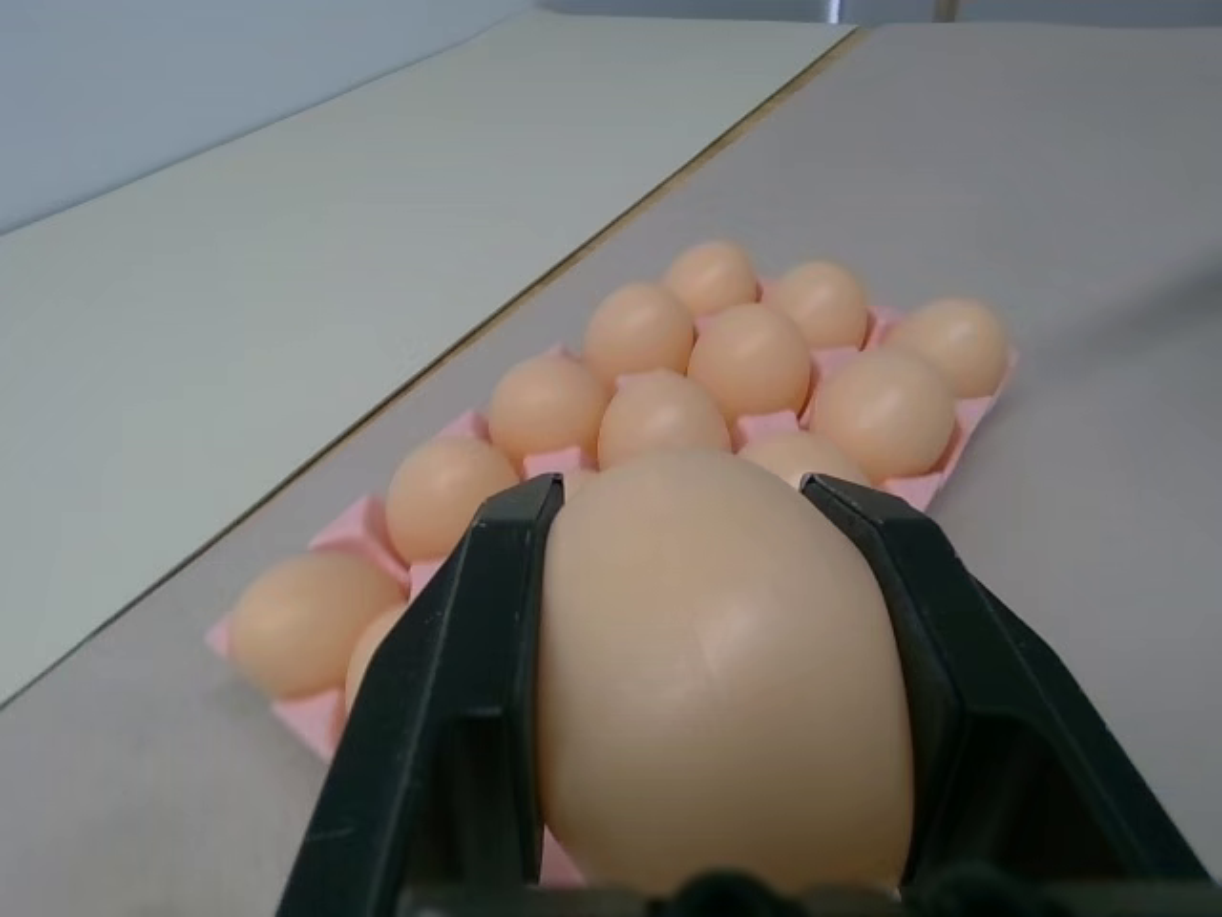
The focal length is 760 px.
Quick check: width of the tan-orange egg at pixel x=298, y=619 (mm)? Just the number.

35

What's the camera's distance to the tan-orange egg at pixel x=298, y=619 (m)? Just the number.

0.16

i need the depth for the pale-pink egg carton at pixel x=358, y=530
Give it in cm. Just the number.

20

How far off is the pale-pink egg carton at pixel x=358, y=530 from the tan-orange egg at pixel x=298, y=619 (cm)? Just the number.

4

